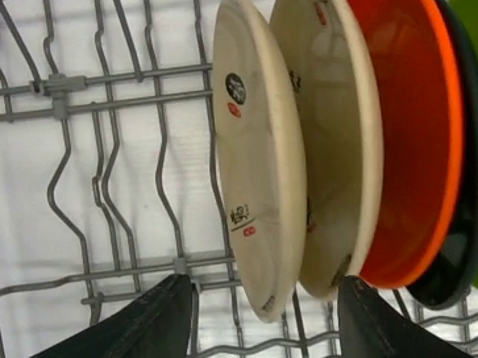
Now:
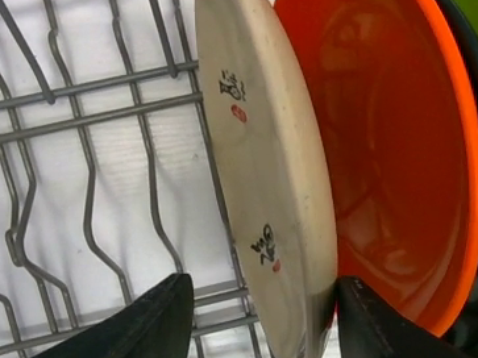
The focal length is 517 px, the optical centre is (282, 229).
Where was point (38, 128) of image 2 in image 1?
[126, 101]
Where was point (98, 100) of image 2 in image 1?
[176, 83]
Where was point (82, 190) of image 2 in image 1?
[155, 155]
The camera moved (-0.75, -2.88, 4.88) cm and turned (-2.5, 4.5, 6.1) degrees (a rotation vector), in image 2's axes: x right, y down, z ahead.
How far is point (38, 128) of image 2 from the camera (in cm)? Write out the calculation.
Match in image 1: (126, 101)
Lens distortion: small
With the camera's turn undone = (126, 101) rotated by (2.5, -4.5, -6.1) degrees = (64, 93)
Shift in y = 93 - 128 = -35 px
Pixels from centre = 93 - 229 = -136 px
Depth = (focal length * move down - pixels from centre * move ahead) / shift = (517 * (-2.88) - (-136) * 4.88) / (-35) = (-1488.96 - (-663.68)) / (-35) = -825.28 / (-35) = 23.6 cm
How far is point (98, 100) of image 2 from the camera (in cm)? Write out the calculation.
Match in image 1: (176, 83)
Lens distortion: small
With the camera's turn undone = (176, 83) rotated by (2.5, -4.5, -6.1) degrees = (114, 70)
Shift in y = 70 - 100 = -30 px
Pixels from centre = 70 - 229 = -159 px
Depth = (focal length * move down - pixels from centre * move ahead) / shift = (517 * (-2.88) - (-159) * 4.88) / (-30) = (-1488.96 - (-775.92)) / (-30) = -713.04 / (-30) = 23.8 cm
